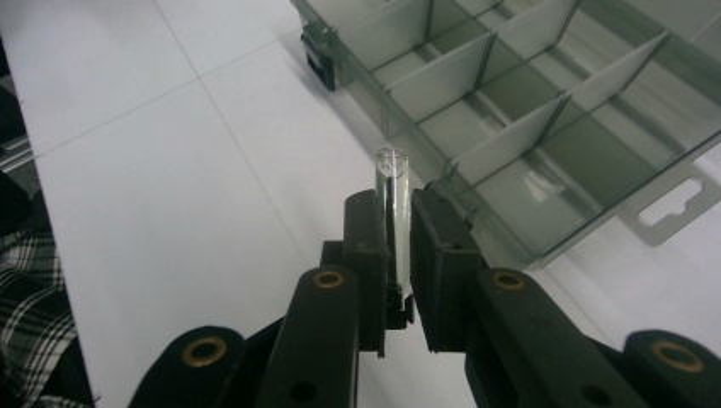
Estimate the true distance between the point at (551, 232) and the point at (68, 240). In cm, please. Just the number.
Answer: 24.7
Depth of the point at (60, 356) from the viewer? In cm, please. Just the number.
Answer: 21.3
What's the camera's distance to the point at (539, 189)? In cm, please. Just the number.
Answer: 18.6
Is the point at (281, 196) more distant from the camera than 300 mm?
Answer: No
